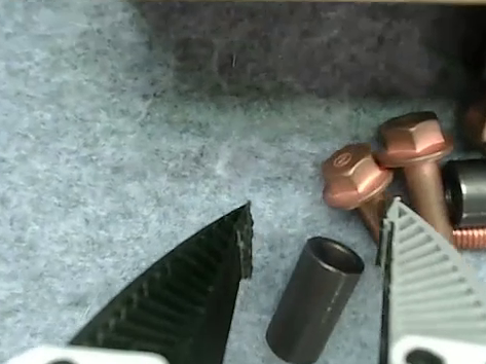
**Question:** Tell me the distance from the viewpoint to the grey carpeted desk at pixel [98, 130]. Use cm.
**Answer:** About 13.0 centimeters.

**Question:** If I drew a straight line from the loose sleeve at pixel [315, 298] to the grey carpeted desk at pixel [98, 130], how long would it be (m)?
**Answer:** About 0.076 meters.

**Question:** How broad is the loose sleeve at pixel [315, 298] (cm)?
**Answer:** About 1.7 centimeters.

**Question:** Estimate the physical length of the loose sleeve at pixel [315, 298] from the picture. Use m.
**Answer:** About 0.037 meters.

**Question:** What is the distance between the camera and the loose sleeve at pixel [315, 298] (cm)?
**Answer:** About 12.8 centimeters.

